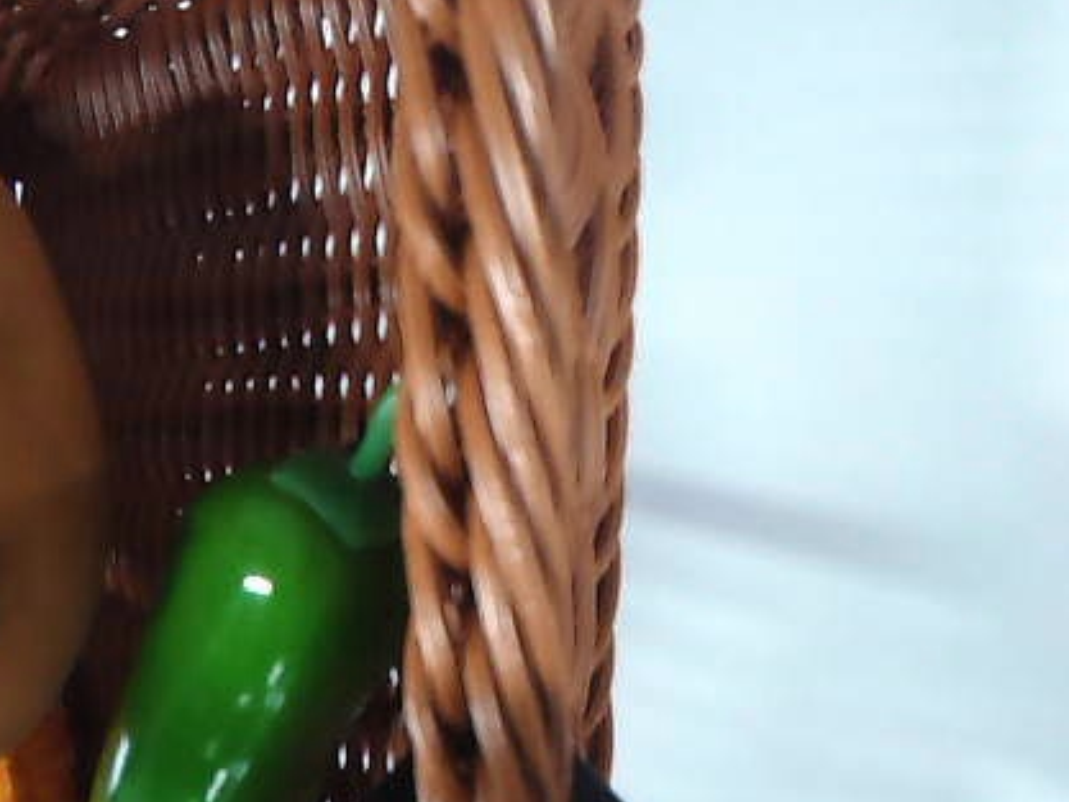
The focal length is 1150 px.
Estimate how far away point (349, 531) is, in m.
0.14
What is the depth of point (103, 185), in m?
0.21
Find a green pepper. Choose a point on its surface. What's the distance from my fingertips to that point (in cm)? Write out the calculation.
Where the fingertips would meet: pixel (488, 762), depth ≈ 13.4 cm
Green pepper: pixel (273, 639), depth ≈ 13.6 cm
Ahead = object depth − fingertip depth = 13.6 − 13.4 = 0.2 cm
Right of the fingertips ≈ -2.5 cm
Down from the fingertips ≈ -1.4 cm
Total distance = √(ahead² + right² + down²) = √(0.2² + (-2.5)² + (-1.4)²) = 2.9 cm
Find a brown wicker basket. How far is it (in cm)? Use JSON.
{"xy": [319, 160], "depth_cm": 18.4}
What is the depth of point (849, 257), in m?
0.26
